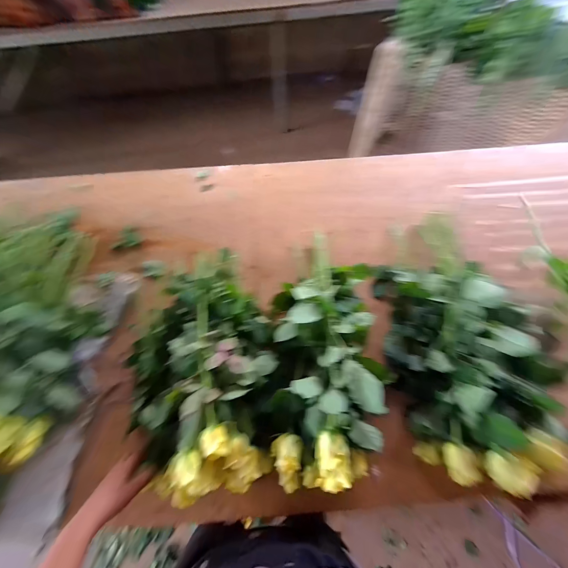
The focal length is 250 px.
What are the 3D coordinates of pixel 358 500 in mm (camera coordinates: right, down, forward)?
(138, 403, 467)

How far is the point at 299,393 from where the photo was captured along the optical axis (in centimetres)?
38.8

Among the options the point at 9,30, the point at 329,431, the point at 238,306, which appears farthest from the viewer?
the point at 9,30

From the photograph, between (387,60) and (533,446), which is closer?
(533,446)

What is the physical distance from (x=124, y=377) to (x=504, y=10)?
2258mm

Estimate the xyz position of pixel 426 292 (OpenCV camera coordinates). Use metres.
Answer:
(0.321, 0.019, 0.565)

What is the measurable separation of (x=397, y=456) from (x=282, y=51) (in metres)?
2.377

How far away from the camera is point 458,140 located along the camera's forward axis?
1892 mm

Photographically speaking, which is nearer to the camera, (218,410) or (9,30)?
(218,410)

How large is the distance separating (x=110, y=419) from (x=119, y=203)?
2.001ft

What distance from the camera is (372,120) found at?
1.666m

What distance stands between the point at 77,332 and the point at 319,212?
68.1 centimetres

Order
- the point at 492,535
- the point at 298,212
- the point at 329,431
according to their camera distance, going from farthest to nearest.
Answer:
the point at 492,535 > the point at 298,212 > the point at 329,431

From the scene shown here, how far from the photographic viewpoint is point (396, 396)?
51.7 centimetres

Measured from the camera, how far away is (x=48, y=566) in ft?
1.022

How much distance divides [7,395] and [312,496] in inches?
22.28

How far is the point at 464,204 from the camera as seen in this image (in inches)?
28.87

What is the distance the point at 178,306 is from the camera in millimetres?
544

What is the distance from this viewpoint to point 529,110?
1.630 meters

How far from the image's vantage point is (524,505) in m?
0.601

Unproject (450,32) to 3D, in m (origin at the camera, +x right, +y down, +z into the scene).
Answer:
(0.849, -1.279, 1.278)

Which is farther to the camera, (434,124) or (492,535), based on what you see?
(434,124)

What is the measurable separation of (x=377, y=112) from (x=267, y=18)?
89.9 centimetres
